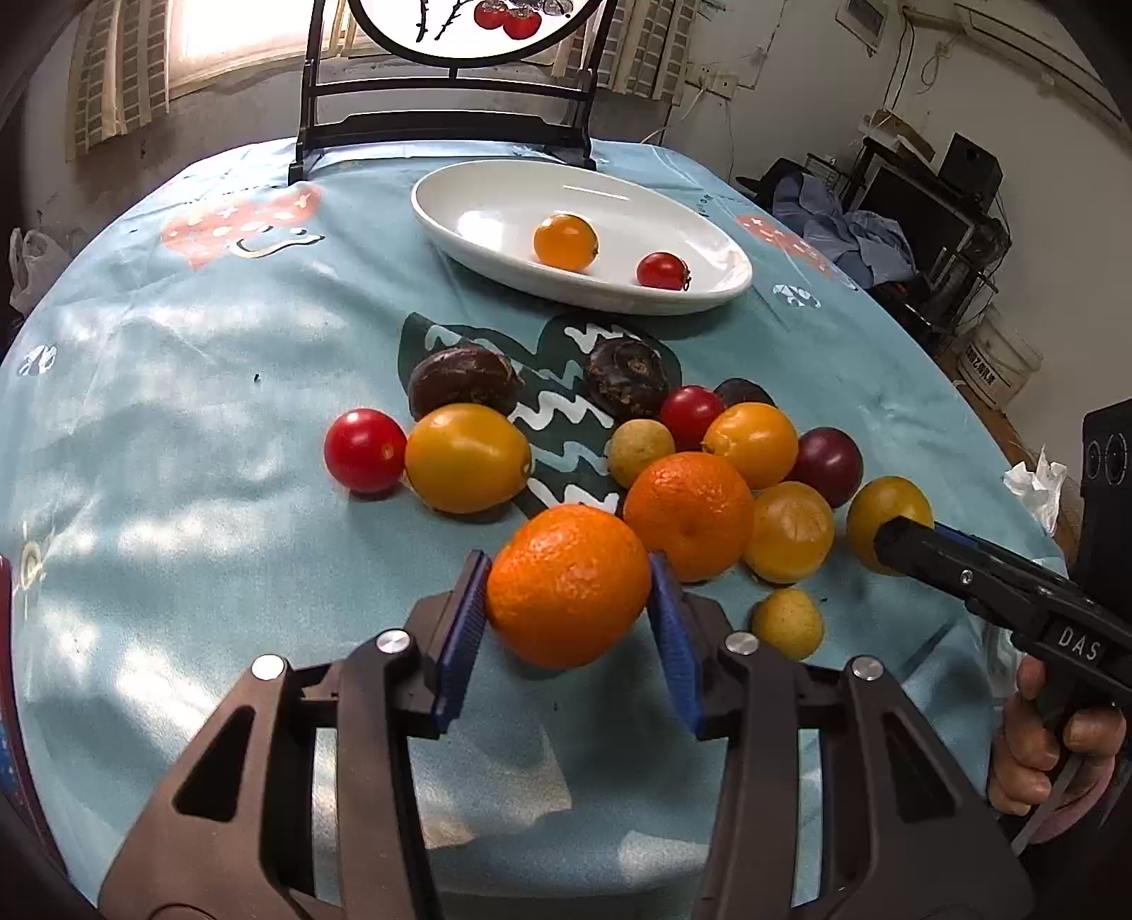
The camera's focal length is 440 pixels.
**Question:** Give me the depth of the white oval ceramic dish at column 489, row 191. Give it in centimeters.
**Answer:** Roughly 32.0 centimeters.

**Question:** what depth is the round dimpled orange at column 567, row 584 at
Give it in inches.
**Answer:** Roughly 3.7 inches.

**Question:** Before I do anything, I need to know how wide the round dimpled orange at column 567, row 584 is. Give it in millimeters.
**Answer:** Roughly 37 millimeters.

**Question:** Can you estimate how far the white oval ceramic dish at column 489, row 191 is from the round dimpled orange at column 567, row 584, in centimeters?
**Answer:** Roughly 34.2 centimeters.

